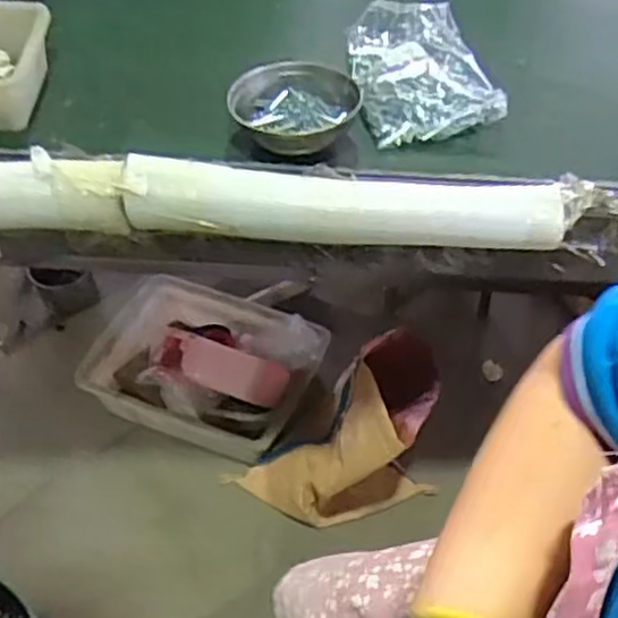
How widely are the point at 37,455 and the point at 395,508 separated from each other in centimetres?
77.7

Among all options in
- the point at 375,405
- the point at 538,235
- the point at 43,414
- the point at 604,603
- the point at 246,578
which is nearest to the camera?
the point at 604,603

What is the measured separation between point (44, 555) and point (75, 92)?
0.935 m

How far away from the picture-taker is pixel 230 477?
5.407ft

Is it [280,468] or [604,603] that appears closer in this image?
[604,603]

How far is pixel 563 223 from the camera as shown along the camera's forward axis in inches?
34.04

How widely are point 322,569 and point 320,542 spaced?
0.835m

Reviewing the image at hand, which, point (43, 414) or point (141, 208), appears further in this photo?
point (43, 414)

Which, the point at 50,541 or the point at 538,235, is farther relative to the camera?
the point at 50,541

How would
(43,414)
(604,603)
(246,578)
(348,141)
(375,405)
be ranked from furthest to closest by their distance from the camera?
(43,414), (246,578), (375,405), (348,141), (604,603)

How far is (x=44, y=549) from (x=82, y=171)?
939 mm

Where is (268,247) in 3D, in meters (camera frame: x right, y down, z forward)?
(-0.046, -0.068, 0.930)

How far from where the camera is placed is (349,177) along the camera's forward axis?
0.918 metres

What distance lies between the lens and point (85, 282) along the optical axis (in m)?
1.935

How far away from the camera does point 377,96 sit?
1030mm

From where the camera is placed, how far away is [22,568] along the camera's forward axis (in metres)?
1.499

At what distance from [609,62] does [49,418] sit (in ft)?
4.272

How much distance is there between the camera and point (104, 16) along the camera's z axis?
1.219 m

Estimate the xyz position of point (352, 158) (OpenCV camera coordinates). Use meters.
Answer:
(0.056, -0.180, 0.971)

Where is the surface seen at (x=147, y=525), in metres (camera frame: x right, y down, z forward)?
(-0.338, 0.457, 1.570)

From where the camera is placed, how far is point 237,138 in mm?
947

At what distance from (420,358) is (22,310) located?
0.999 meters

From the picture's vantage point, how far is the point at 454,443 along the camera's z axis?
1.848 m
